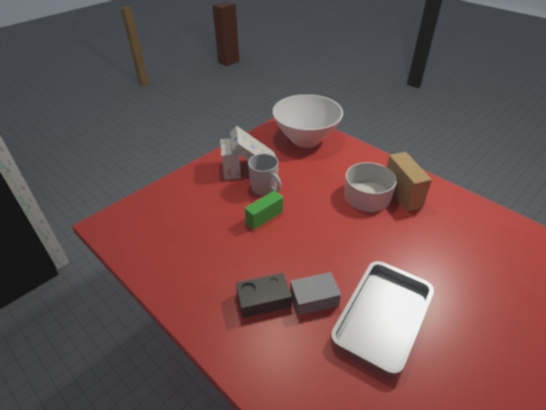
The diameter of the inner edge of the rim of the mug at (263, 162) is 73 mm.
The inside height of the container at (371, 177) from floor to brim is 59 mm.
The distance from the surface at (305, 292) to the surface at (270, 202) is 259 mm.
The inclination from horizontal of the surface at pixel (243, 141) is 43°.
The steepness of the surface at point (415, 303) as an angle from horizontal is 0°.
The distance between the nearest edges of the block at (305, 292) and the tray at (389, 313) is 17 mm.
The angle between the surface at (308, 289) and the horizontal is 0°.
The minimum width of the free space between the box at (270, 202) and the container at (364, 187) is 167 mm.
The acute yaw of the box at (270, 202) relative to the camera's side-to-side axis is 41°.
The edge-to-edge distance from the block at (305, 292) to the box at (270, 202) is 196 mm.
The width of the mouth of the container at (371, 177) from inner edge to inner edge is 121 mm.
